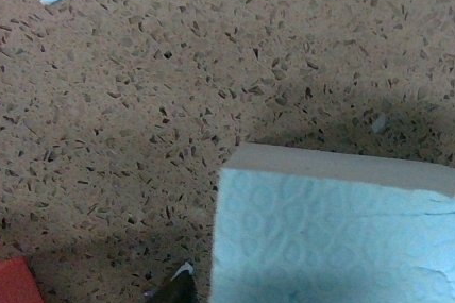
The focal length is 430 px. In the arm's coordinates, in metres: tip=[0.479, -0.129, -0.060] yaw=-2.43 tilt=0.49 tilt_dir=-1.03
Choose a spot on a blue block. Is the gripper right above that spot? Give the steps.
Blue block: at (387, 290)
Where the gripper would land: (333, 288)
Offset right in the image ≈ 0.002 m
Offset up in the image ≈ 0.006 m
Image right, in the arm's axes = (cos(yaw), sin(yaw)) = (cos(-2.43), sin(-2.43)) = (-0.757, -0.653)
Image up, in the arm's axes = (-sin(yaw), cos(yaw)) = (0.653, -0.757)
Move = offset right · image right + offset up · image up = 0.002 · (-0.757, -0.653) + 0.006 · (0.653, -0.757) = (0.002, -0.006) m
Goal = tip + move = (0.479, -0.129) + (0.002, -0.006) = (0.481, -0.135) m
Length of the move = √(0.002² + (-0.006)²) = 0.006 m
Lined up (within 0.02 m)? 0.006 < 0.02, so yes
